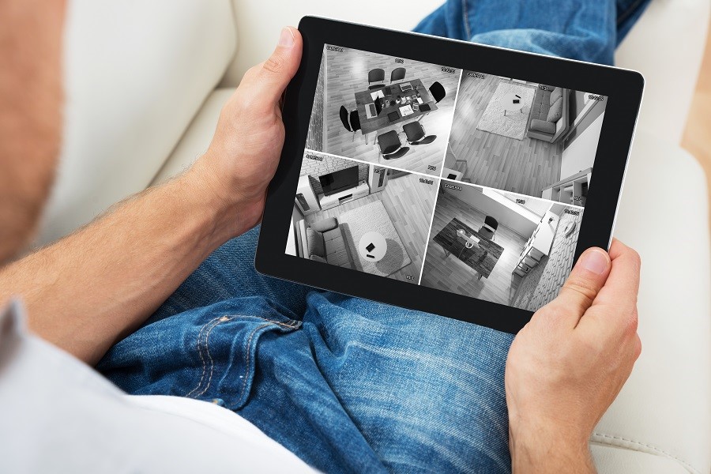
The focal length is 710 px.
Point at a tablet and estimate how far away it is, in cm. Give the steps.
Position in the image: (445, 171)
Edges: (274, 178), (625, 165)
Span in the image = sqrt((625 - 274)^2 + (178 - 165)^2) = 351 px
True span: about 24.7 cm
Distance from the camera = focal length * true span / span in the image = 710 * 24.7 / 351 = 50.0 cm
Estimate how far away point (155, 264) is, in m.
0.543
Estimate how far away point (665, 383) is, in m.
0.539
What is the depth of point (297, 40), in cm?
50.5
